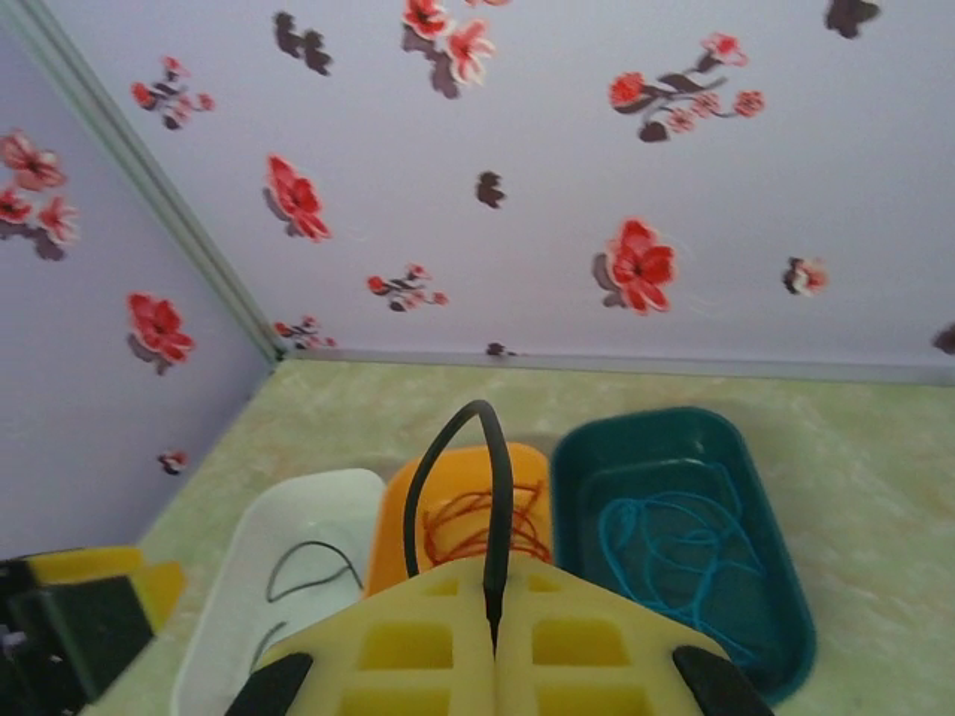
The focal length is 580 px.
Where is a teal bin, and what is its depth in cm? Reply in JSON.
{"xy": [664, 521], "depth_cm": 51.0}
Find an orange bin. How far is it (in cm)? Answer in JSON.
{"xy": [455, 495], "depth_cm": 59.0}
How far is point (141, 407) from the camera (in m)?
0.780
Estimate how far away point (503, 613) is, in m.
0.072
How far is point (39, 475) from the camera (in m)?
0.675
